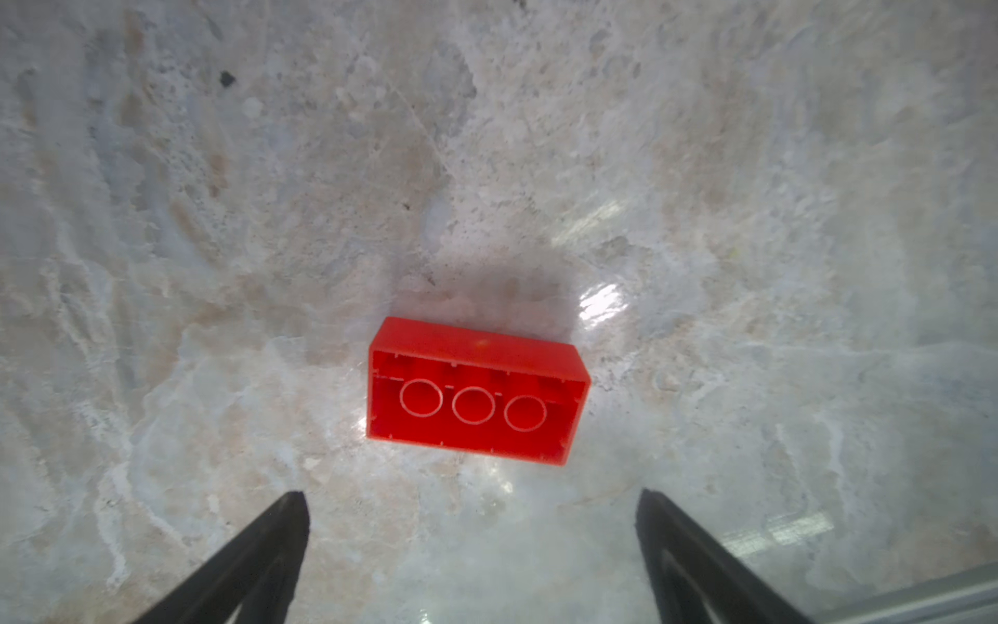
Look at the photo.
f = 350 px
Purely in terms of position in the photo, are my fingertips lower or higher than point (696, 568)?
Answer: higher
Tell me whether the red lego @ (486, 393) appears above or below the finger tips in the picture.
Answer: above
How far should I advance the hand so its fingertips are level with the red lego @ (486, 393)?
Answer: 2.1 cm
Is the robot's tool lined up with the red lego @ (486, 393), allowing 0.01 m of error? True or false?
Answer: false
